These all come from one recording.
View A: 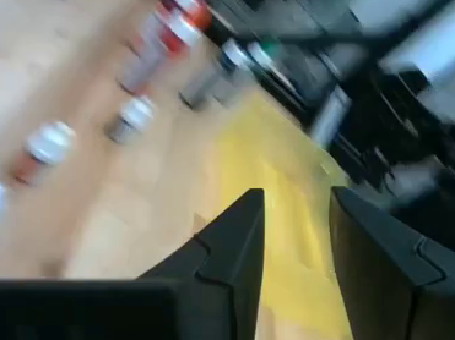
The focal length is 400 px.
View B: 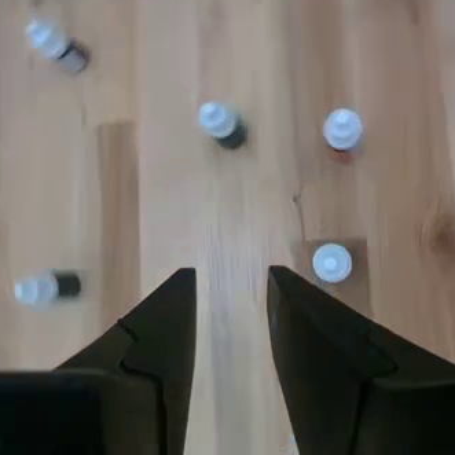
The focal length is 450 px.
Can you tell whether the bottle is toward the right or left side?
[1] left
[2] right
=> [2] right
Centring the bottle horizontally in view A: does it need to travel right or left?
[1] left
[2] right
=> [2] right
